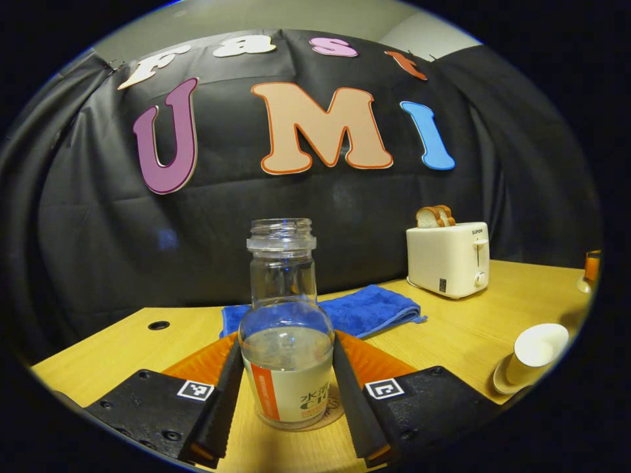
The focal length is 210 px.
Depth of the spot at 148,236 from the viewer?
Answer: 40.5 cm
Which is the more distant of the spot at 252,244 and the spot at 369,121?
Answer: the spot at 369,121
Depth of the spot at 322,92 from the viewer?
Answer: 45.1 cm
The spot at 242,280 is it farther from camera than the spot at 355,330? Answer yes or no.
Answer: yes
What's the distance from my viewpoint to the spot at 255,322?
Answer: 10.3 cm
